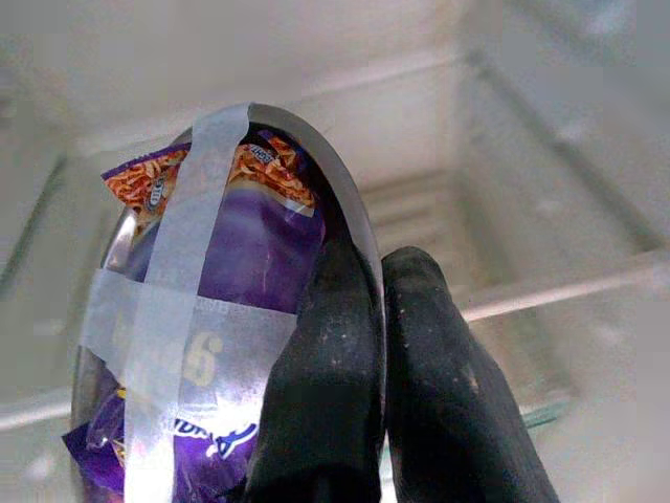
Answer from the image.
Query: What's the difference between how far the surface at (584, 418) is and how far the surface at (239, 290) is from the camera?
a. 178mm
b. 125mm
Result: a. 178mm
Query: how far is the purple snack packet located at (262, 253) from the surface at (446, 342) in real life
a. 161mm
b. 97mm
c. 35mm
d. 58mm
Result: d. 58mm
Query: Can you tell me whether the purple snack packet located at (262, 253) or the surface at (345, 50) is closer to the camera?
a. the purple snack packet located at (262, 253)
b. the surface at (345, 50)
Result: a. the purple snack packet located at (262, 253)
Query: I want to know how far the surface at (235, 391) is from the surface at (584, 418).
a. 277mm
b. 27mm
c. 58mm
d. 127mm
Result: a. 277mm
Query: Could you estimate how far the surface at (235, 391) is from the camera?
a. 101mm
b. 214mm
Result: a. 101mm
